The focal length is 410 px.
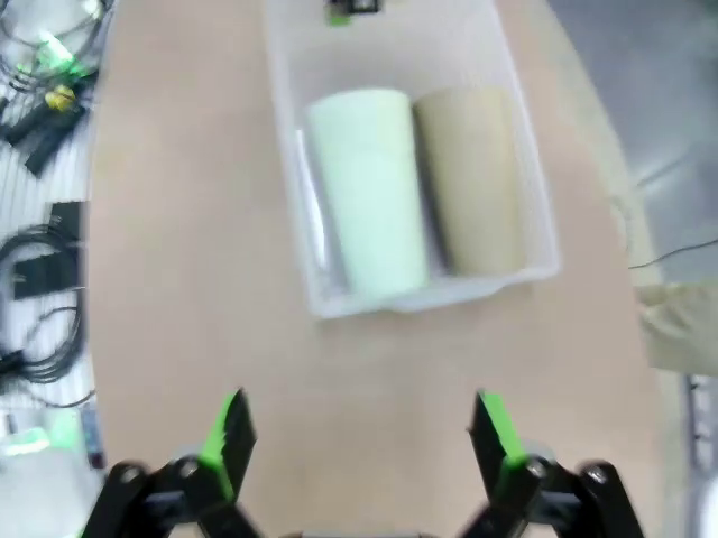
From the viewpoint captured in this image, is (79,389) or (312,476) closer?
(312,476)

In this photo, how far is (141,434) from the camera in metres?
0.328

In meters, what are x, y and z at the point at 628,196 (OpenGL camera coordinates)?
(1.118, 0.365, -1.416)

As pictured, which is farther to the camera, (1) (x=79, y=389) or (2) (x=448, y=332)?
(1) (x=79, y=389)

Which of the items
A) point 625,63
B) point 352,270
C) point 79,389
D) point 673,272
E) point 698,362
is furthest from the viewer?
point 625,63

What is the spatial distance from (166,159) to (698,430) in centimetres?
201.0

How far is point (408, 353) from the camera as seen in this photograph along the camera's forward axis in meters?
0.365

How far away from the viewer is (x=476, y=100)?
29.0cm

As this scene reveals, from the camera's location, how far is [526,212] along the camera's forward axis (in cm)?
34.4

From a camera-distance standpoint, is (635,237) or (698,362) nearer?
(698,362)

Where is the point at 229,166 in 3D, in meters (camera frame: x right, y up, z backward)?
(-0.133, 0.119, -0.386)

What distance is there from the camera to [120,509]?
0.070m

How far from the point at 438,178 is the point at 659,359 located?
700 mm

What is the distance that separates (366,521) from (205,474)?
0.980 ft

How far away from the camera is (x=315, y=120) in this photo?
28.3 cm

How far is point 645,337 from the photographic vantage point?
389mm

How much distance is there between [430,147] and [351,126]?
7.5cm

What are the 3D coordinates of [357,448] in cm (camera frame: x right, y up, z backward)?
(-0.3, -14.7, -34.4)

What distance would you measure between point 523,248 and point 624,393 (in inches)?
8.72

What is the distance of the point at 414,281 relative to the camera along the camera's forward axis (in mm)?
305

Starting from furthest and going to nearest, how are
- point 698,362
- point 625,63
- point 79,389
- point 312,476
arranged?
1. point 625,63
2. point 698,362
3. point 79,389
4. point 312,476

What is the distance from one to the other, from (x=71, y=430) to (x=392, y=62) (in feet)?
2.104

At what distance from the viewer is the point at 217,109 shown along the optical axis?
39.7cm
